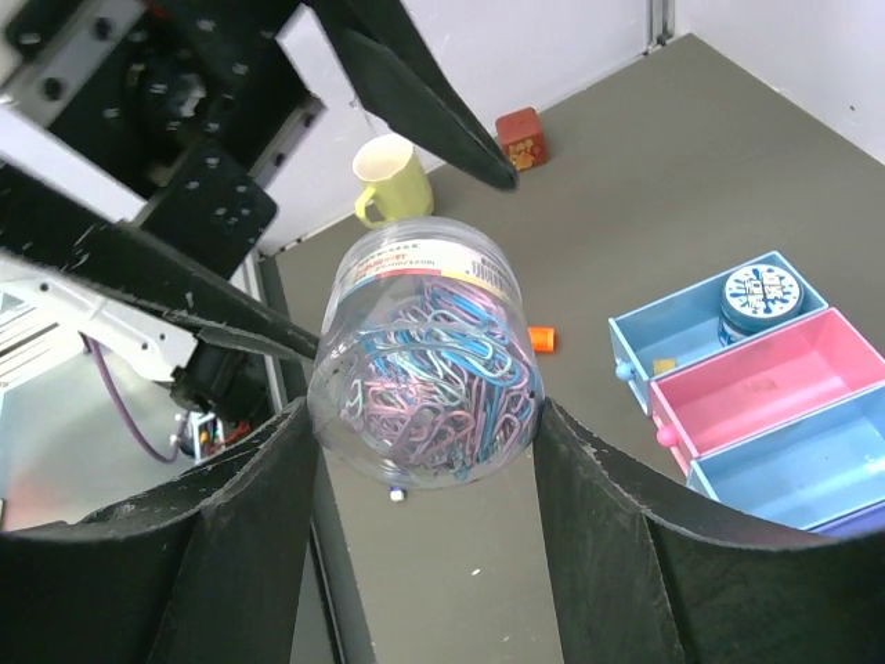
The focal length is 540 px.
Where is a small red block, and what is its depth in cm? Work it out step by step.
Pixel: (523, 134)
Edge pixels: (513, 113), (531, 168)
Size in the image = √((531 − 513)² + (168 − 113)²) = 58 px
Physical size ≈ 7.7 cm
Depth = focal length × physical size ÷ size in the image = 540 × 7.7 ÷ 58 = 71.7 cm
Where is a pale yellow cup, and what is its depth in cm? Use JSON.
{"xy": [392, 176], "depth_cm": 66.2}
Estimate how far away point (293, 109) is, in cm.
21.1
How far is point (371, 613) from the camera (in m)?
0.52
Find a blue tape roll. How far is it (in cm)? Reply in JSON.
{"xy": [758, 295], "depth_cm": 48.0}
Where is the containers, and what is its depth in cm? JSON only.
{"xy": [775, 394], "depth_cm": 50.1}
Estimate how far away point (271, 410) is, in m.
0.68
